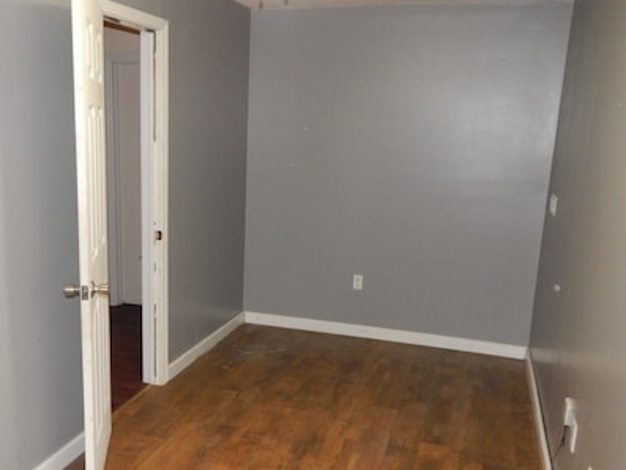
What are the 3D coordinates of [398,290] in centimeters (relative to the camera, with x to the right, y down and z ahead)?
(62, 42, 495)

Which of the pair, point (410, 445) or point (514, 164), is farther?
point (514, 164)

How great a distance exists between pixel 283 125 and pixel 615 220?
119 inches

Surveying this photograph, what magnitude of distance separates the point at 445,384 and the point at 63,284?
8.25ft

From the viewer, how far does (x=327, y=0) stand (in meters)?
4.49

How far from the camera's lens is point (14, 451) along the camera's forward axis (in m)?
2.48

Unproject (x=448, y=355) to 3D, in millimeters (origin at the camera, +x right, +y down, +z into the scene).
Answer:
(956, 864, 4773)

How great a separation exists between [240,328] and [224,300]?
1.20 ft

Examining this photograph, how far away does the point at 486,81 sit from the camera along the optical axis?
4577mm

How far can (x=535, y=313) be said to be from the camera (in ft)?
14.9

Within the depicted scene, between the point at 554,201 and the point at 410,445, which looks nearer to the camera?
the point at 410,445

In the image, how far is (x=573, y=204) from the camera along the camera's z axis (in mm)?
3332

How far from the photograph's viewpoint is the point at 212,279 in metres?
4.56

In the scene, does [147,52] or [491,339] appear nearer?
[147,52]

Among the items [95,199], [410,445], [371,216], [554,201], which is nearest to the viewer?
[95,199]

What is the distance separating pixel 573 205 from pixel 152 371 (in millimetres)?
2453

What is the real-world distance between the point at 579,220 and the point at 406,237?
187 cm

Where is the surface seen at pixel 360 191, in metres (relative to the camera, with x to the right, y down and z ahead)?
(0.33, -0.31, 4.90)

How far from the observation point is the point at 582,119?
132 inches

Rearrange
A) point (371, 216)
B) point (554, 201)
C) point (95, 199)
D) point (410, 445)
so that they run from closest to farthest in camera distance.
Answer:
1. point (95, 199)
2. point (410, 445)
3. point (554, 201)
4. point (371, 216)

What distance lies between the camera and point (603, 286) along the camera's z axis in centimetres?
236

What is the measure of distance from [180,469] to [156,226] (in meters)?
1.40

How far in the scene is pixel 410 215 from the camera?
4845 mm
